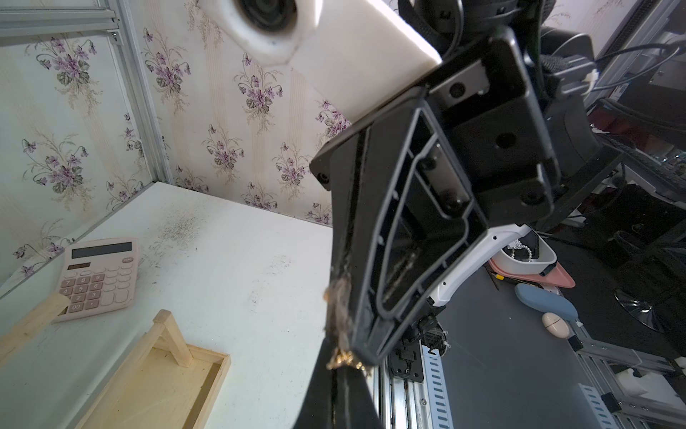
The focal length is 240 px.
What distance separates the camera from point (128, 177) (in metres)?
0.68

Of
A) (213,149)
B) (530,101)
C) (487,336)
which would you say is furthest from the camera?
(213,149)

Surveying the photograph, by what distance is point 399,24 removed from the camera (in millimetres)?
91

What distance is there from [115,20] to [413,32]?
2.481 feet

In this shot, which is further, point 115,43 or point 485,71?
point 115,43

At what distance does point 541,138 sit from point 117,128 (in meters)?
0.85

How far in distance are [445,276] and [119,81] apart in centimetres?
83.0

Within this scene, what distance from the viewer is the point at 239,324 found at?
48.7 cm

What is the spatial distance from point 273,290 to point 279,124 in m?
0.41

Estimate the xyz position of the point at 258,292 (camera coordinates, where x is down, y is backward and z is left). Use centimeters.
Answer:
(17.3, -54.5, 18.1)

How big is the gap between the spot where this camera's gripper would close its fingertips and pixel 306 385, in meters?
0.42

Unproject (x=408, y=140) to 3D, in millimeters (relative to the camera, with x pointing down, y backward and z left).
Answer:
(-25, -91, -27)

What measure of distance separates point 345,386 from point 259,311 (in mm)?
502

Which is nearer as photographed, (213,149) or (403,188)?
(403,188)

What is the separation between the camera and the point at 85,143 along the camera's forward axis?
55.4 centimetres

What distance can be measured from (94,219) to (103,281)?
0.23 m

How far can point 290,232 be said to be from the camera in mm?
702

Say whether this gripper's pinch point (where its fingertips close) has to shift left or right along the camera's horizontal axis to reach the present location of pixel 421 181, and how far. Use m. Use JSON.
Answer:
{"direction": "right", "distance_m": 0.034}

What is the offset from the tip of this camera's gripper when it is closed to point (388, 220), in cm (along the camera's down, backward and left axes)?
(-4.7, 0.4, -1.9)

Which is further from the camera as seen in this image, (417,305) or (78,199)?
(78,199)

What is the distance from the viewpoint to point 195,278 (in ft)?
1.77

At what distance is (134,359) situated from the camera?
0.957 ft

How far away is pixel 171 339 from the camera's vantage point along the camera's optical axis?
1.161 feet

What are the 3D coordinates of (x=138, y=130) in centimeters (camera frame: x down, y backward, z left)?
(-21.3, -67.4, 56.2)

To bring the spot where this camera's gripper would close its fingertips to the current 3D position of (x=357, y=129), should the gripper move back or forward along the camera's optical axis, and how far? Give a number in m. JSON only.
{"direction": "forward", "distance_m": 0.019}

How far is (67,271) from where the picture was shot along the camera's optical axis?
46.8 centimetres

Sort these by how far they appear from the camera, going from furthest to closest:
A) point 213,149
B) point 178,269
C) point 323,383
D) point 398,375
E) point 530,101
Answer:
point 213,149 > point 178,269 > point 398,375 > point 530,101 > point 323,383
